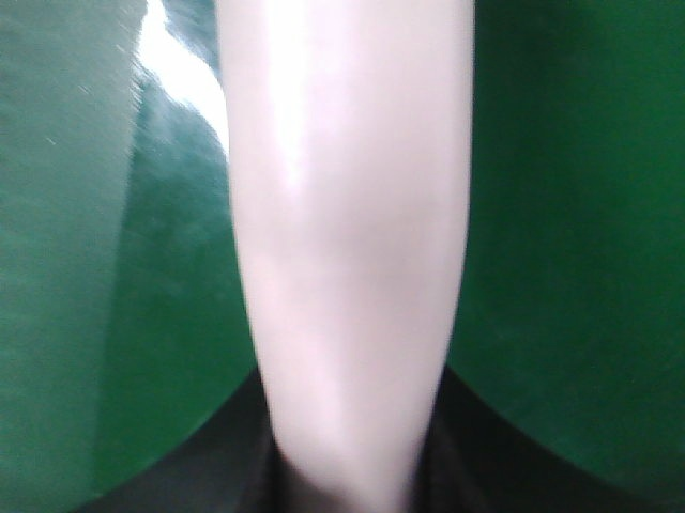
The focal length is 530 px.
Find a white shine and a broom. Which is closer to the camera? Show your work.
White shine: pixel (177, 64), depth: about 24.7 cm
Broom: pixel (348, 236), depth: about 7.7 cm
Comparison: 7.7 < 24.7
Answer: broom
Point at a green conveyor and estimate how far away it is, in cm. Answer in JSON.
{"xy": [567, 214], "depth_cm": 23.4}
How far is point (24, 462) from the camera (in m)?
0.279
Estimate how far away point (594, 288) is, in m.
0.235
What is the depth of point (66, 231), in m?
0.264
